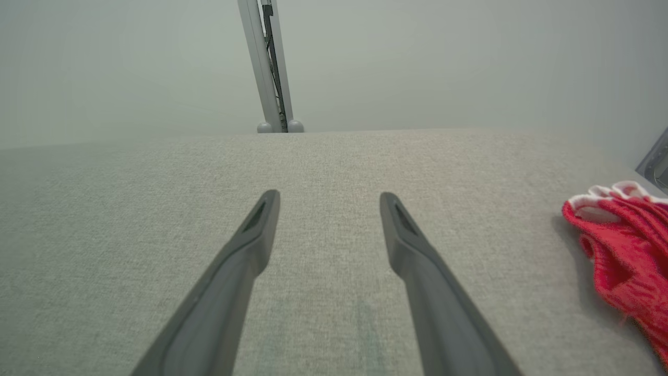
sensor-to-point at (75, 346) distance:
13.6 centimeters
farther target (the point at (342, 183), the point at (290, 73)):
the point at (290, 73)
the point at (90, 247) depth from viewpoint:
19.3 centimeters
